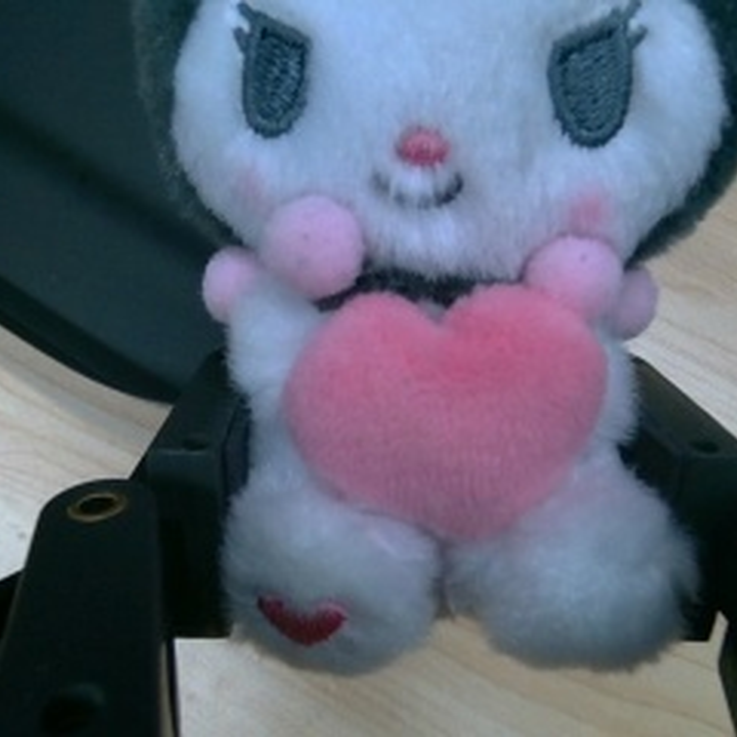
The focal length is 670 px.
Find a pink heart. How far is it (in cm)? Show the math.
Position in the image: (443, 406)
Endpoints: (311, 344), (579, 449)
Size in the image = √((579 − 311)² + (449 − 344)²) = 288 px
Real size ≈ 3.0 cm
Depth = focal length × real size / size in the image = 670 × 3.0 / 288 = 7.0 cm
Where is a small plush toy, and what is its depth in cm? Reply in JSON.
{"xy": [449, 155], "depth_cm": 7.0}
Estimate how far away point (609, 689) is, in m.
0.204
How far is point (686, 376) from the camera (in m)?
0.222
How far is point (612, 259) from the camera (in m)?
0.075
